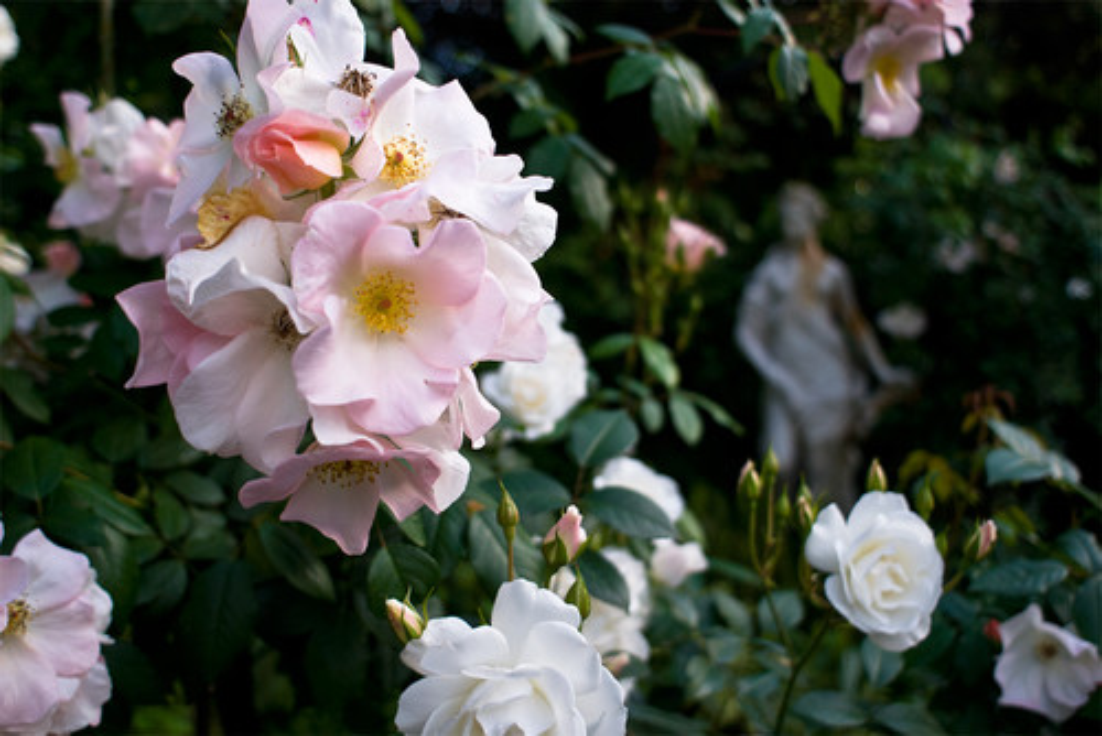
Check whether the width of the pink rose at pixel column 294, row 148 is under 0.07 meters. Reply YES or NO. YES.
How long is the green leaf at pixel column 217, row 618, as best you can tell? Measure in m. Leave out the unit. 0.05
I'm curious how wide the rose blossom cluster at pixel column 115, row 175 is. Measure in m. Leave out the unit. 0.10
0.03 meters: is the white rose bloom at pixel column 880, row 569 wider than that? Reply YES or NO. YES.
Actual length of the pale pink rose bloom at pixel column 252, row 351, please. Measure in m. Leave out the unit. 0.08
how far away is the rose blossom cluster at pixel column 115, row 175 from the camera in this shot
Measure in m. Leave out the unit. 0.64
